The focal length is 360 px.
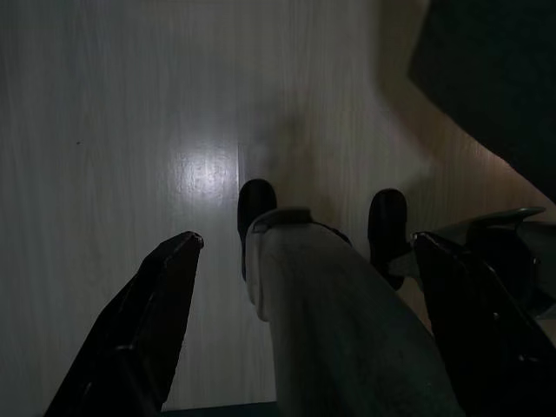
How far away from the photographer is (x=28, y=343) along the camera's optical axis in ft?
1.968

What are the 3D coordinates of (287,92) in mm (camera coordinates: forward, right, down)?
(593, 10, -191)

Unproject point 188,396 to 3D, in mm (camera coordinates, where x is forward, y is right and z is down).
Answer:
(632, -166, 339)

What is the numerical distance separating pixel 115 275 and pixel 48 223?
0.137 metres

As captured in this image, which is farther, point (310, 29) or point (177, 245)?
point (310, 29)

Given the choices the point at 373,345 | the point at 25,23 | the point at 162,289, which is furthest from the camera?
the point at 25,23

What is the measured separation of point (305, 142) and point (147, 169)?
0.268 m

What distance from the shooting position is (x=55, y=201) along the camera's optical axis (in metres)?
0.580

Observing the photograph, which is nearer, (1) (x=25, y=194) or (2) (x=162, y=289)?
(2) (x=162, y=289)

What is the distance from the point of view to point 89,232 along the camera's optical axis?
59.2 centimetres

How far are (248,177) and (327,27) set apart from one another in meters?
0.282

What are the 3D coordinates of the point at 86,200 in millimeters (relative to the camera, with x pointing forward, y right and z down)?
(585, -321, -11)

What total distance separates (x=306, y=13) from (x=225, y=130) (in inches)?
9.26

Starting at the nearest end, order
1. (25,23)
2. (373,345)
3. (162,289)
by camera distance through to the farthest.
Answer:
(162,289)
(373,345)
(25,23)

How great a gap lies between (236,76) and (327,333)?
20.81 inches

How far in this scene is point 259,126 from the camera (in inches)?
23.42

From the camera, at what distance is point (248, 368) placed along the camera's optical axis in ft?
2.089

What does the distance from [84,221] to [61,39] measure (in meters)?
0.290

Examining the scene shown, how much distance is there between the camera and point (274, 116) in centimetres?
59.5

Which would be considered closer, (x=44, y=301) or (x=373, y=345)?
(x=373, y=345)

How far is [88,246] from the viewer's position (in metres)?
0.594

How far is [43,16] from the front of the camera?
550 millimetres

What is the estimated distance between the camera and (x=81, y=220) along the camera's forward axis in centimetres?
58.8
